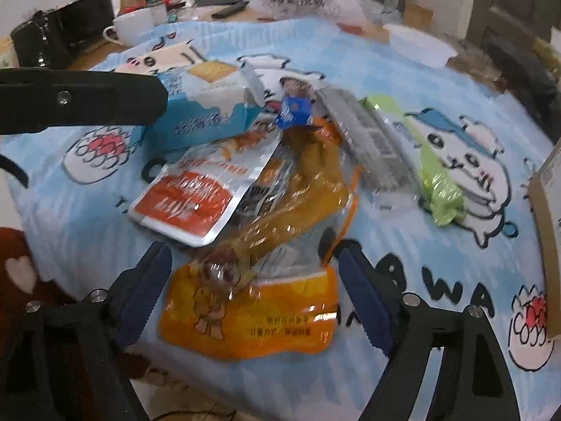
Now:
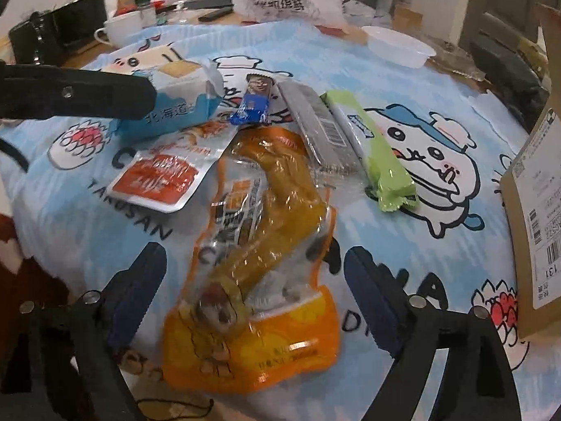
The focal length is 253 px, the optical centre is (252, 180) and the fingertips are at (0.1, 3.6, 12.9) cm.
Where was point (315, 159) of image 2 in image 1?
[370, 174]
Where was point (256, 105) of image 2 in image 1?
[300, 109]
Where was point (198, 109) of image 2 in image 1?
[234, 120]
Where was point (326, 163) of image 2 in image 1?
[381, 182]
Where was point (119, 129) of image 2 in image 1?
[144, 137]
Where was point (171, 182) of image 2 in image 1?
[201, 207]
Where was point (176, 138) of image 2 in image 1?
[208, 152]
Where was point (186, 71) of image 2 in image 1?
[220, 75]
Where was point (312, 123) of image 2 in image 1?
[359, 134]
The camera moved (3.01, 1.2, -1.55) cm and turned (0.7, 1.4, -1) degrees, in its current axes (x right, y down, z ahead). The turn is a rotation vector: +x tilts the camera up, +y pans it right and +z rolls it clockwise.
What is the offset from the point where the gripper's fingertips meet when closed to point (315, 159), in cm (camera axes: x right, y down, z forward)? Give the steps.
In image 1: (370, 174)
Lens distortion: too large to triangulate
Depth by eye ≈ 16.6 cm
Right of the camera = (x - centre x) × depth / focal length = (315 - 252) × 16.6 / 253 = 4.1 cm
Down from the camera = (y - centre y) × depth / focal length = (159 - 180) × 16.6 / 253 = -1.4 cm
From the fingertips = (right, down, depth) - fingertips = (4.1, -1.4, 16.6) - (0.1, 3.6, 12.9) = (4.0, -5.0, 3.7) cm
If I closed now, would that point be between the fingertips? no
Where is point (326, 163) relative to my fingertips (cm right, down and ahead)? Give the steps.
In image 1: (381, 182)
Lens distortion: too large to triangulate
Depth by eye ≈ 16.2 cm
Right of the camera ≈ 4.9 cm
Down from the camera ≈ -1.1 cm
From the fingertips = (right, down, depth) - fingertips = (4.9, -1.1, 16.2) - (0.1, 3.6, 12.9) = (4.8, -4.7, 3.3) cm
If I closed now, would that point be between the fingertips? no
